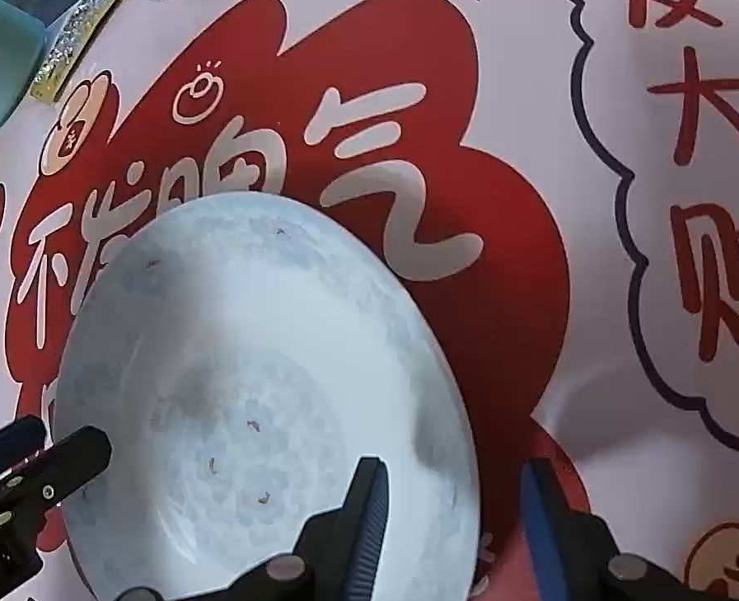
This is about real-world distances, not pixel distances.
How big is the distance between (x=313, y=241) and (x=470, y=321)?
5.3 cm

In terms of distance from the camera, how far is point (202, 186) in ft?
0.681

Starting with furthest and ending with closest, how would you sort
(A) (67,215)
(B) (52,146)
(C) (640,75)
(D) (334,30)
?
(B) (52,146) > (A) (67,215) > (D) (334,30) > (C) (640,75)

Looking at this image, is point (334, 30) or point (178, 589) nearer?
point (178, 589)

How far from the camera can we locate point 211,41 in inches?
9.04

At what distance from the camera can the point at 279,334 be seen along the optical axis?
166 millimetres

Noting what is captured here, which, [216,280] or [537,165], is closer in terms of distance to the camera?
[537,165]

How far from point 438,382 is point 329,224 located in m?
0.054

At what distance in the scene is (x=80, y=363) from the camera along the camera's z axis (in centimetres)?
18.5

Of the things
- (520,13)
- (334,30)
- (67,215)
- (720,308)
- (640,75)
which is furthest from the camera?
(67,215)

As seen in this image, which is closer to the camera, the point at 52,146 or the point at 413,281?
the point at 413,281

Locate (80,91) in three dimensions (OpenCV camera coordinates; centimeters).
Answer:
(-20.3, -14.3, 28.3)

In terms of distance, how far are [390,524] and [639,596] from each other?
94 millimetres

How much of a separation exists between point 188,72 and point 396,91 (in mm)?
125

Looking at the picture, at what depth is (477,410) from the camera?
0.474 ft

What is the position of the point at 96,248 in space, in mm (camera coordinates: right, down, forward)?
(-143, -29, 235)

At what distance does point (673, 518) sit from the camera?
11.5cm

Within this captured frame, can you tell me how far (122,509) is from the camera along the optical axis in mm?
180

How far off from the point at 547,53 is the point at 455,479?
0.144 meters

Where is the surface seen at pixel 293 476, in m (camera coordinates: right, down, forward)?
(-0.026, 0.057, 0.158)

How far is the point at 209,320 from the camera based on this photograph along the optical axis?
0.179 m

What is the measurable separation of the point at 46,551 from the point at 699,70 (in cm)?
39.3

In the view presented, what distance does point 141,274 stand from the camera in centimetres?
18.1
